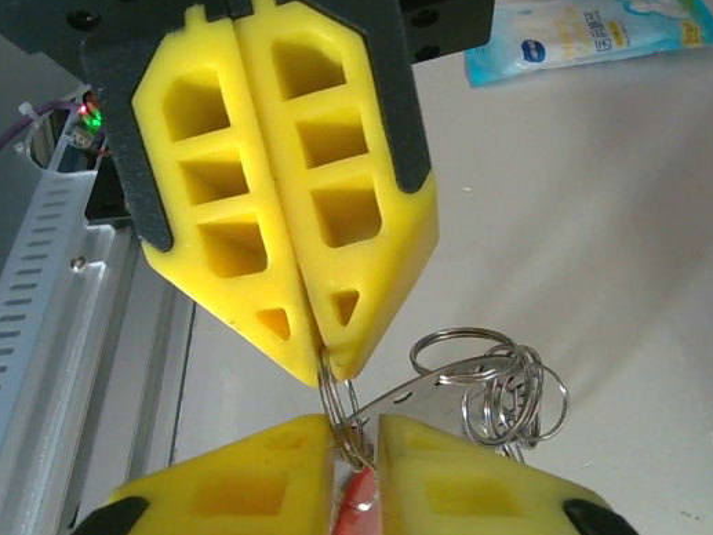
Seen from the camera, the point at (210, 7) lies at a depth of 8.7 cm.
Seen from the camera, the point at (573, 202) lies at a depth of 32.2 cm.
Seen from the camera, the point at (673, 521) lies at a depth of 22.8 cm.
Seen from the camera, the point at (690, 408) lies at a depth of 25.1 cm.
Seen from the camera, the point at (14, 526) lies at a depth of 25.3 cm.
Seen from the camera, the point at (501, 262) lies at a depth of 30.4 cm.
